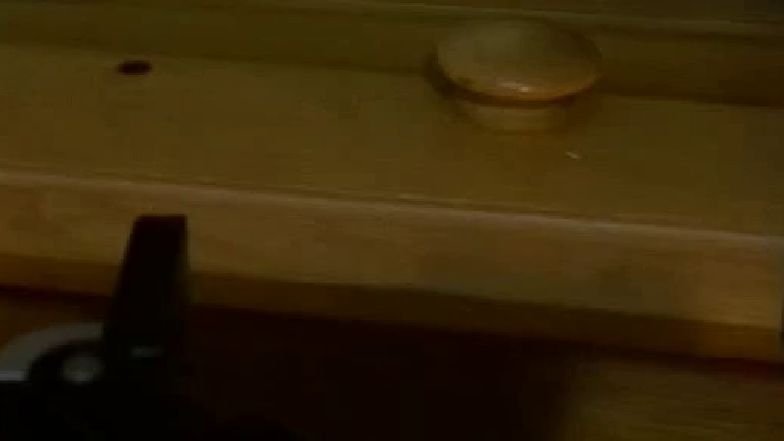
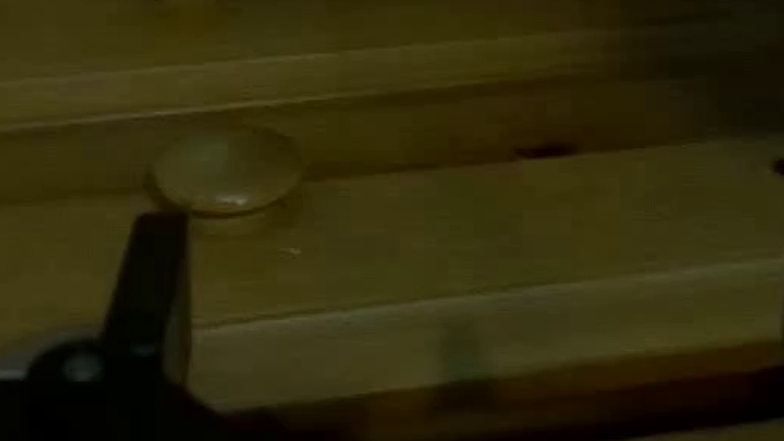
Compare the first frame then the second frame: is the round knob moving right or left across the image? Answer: Left.
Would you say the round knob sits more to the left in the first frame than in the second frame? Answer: No.
